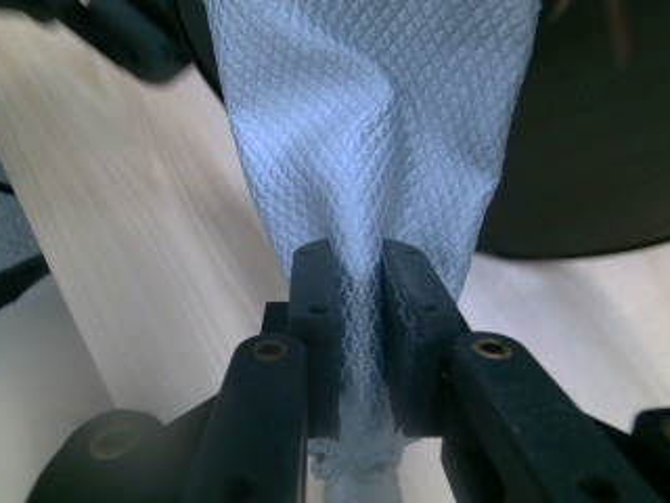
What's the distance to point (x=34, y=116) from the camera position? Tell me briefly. The camera sees point (x=34, y=116) at a depth of 25.9cm.
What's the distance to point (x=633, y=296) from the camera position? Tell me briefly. The camera sees point (x=633, y=296) at a depth of 22.9cm.
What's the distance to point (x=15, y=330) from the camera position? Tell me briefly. The camera sees point (x=15, y=330) at a depth of 32.9cm.
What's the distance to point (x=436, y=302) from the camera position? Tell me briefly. The camera sees point (x=436, y=302) at a depth of 7.8cm.
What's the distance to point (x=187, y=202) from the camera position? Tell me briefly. The camera sees point (x=187, y=202) at a depth of 24.6cm.
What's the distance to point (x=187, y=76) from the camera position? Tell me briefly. The camera sees point (x=187, y=76) at a depth of 26.2cm.
